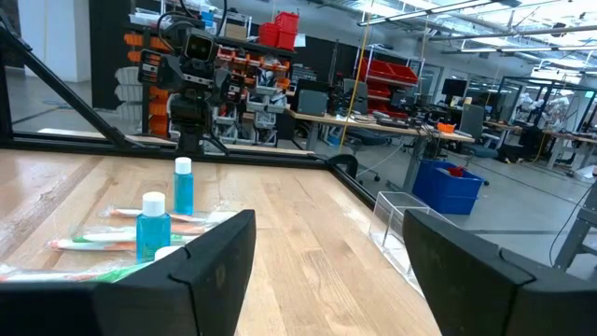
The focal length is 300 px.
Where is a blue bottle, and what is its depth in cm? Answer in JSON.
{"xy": [152, 219], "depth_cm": 32.6}
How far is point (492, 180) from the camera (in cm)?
447.6
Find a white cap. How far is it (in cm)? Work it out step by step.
Pixel: (154, 199)
Edge pixels: (153, 192), (153, 216)
Span in the image = 216 − 192 = 24 px
Physical span ≈ 2.5 cm
Distance = focal length × physical span / span in the image = 300 × 2.5 / 24 = 31.2 cm
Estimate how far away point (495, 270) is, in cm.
6.3
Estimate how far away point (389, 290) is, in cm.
38.2
